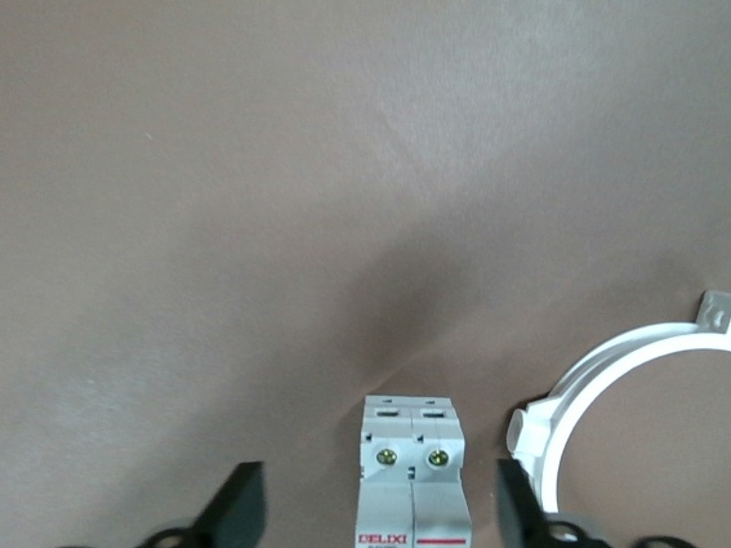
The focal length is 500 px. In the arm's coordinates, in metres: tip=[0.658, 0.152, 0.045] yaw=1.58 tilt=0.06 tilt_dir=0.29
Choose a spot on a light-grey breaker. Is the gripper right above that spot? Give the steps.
Light-grey breaker: at (414, 506)
Spot straight below the gripper: (380, 468)
Error right in the picture ≈ 0.011 m
Error up in the picture ≈ -0.005 m
Picture right, in the arm's axes = (cos(yaw), sin(yaw)) = (cos(1.58), sin(1.58)) = (-0.009, 1.000)
Picture up, in the arm's axes = (-sin(yaw), cos(yaw)) = (-1.000, -0.009)
Move = error right × picture right + error up × picture up = 0.011 × (-0.009, 1.000) + (-0.005) × (-1.000, -0.009) = (0.005, 0.011) m
Target = tip + move = (0.658, 0.152) + (0.005, 0.011) = (0.663, 0.163) m
Length of the move = √(0.005² + 0.011²) = 0.012 m
Lined up (within 0.02 m)? 0.012 < 0.02, so yes
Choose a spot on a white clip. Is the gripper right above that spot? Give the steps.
White clip: at (616, 377)
Spot straight below the gripper: (380, 468)
Error right in the picture ≈ 0.095 m
Error up in the picture ≈ 0.019 m
Picture right, in the arm's axes = (cos(yaw), sin(yaw)) = (cos(1.58), sin(1.58)) = (-0.009, 1.000)
Picture up, in the arm's axes = (-sin(yaw), cos(yaw)) = (-1.000, -0.009)
Move = error right × picture right + error up × picture up = 0.095 × (-0.009, 1.000) + 0.019 × (-1.000, -0.009) = (-0.020, 0.095) m
Target = tip + move = (0.658, 0.152) + (-0.020, 0.095) = (0.638, 0.247) m
Length of the move = √((-0.020)² + 0.095²) = 0.097 m
Lined up (within 0.02 m)? 0.097 ≥ 0.02, so no
